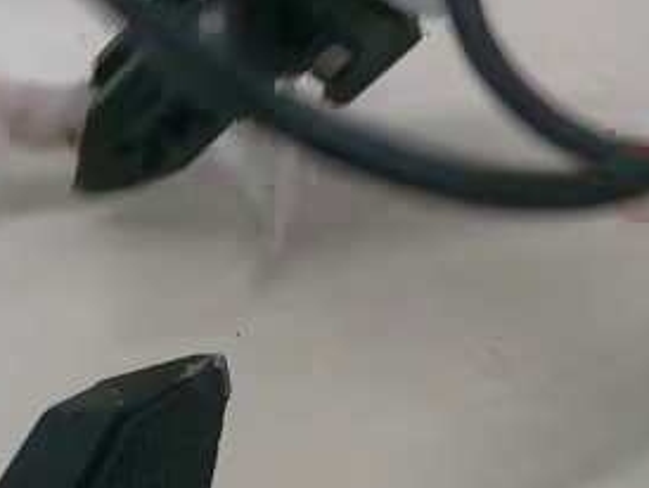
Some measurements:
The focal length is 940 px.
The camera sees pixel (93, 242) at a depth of 11 in.
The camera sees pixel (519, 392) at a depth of 10 in.
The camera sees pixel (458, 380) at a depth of 10 in.
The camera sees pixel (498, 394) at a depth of 10 in.
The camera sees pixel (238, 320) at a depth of 11 in.
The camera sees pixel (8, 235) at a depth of 11 in.
